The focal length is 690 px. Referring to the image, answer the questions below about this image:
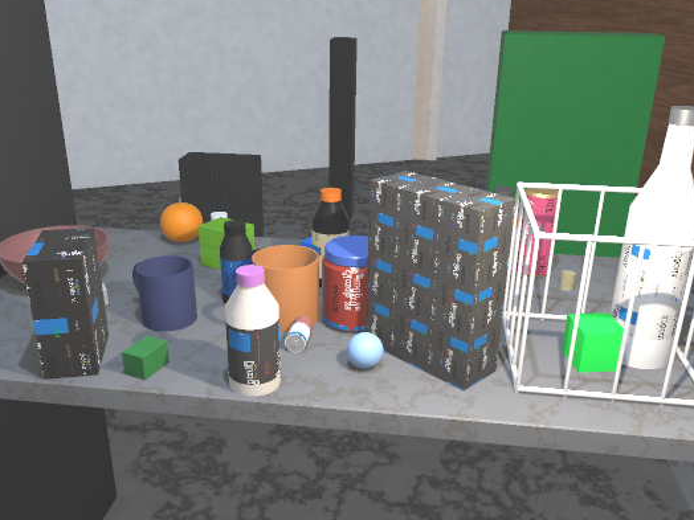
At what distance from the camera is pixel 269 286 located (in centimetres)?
87.1

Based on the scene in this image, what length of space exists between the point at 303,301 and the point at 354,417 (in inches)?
7.81

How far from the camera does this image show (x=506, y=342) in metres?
0.86

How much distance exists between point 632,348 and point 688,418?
111 mm

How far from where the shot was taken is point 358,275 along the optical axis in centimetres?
85.5

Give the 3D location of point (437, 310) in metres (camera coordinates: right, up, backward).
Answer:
(0.101, -0.056, -0.765)

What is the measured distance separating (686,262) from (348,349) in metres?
0.39

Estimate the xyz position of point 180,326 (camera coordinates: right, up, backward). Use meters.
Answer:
(-0.218, -0.087, -0.892)

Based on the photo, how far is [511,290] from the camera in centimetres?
87.4

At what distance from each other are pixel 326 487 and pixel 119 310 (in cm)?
80.4

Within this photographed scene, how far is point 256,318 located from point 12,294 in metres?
0.47

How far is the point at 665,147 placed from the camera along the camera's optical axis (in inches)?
29.77

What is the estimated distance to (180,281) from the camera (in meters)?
0.87

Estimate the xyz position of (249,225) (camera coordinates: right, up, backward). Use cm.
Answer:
(-15.3, 5.4, -107.3)

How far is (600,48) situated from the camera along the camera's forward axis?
88.91 inches

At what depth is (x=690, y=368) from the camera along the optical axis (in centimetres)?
80.8

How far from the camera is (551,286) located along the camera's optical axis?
40.95 inches
